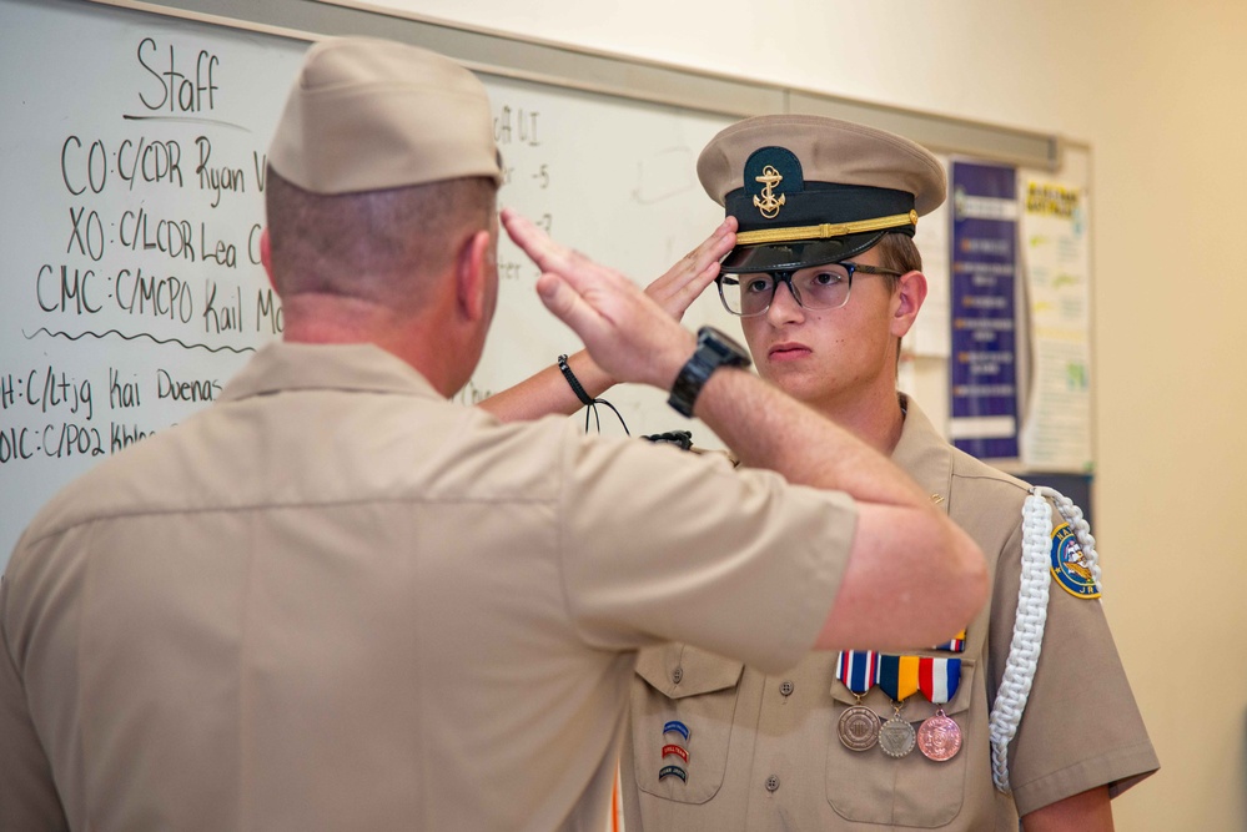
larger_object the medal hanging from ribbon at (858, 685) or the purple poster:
The purple poster.
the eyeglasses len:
0.16 metres.
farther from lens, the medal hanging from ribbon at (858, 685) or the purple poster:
The purple poster.
